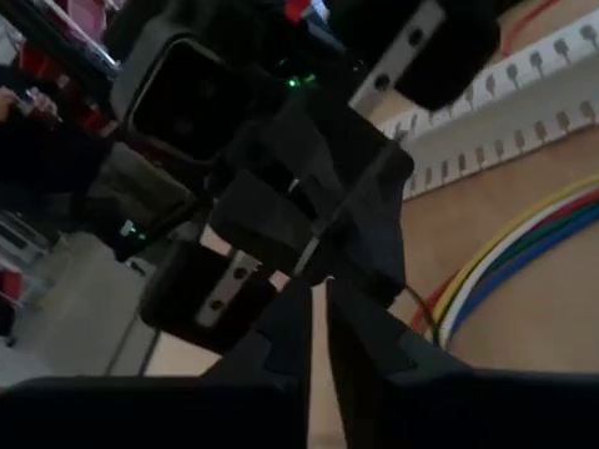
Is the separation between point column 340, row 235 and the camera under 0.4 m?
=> yep
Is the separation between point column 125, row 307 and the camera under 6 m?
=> yep
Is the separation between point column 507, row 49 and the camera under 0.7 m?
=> yep
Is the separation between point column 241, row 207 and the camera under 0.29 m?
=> yep
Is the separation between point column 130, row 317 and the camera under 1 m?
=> nope
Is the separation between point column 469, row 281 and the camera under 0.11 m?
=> nope
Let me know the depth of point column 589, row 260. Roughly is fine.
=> 0.21 m
